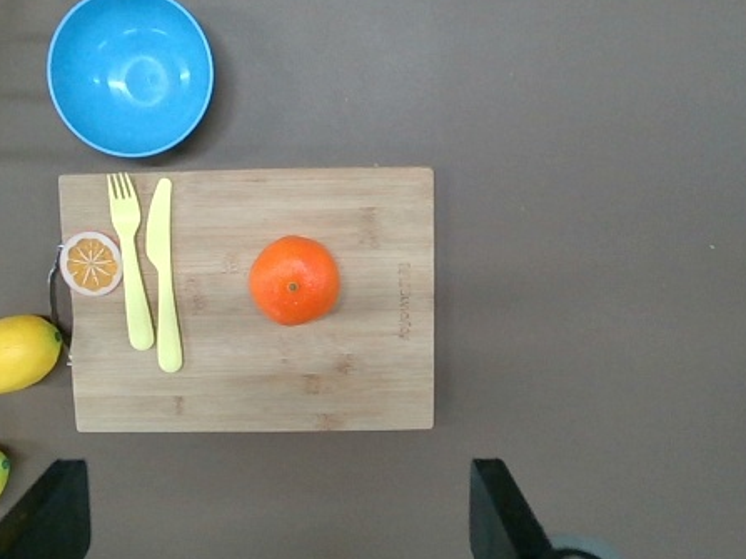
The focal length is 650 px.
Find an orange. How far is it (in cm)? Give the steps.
Location: (292, 272)
Edges: (254, 300), (334, 260)
Apparent span = sqrt((334 - 254)^2 + (300 - 260)^2) = 89 px
Physical span ≈ 7.3 cm
Distance from the camera = focal length * physical span / apparent span = 650 * 7.3 / 89 = 53.3 cm
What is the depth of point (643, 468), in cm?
59.7
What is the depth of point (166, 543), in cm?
61.6
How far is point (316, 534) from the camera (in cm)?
61.2
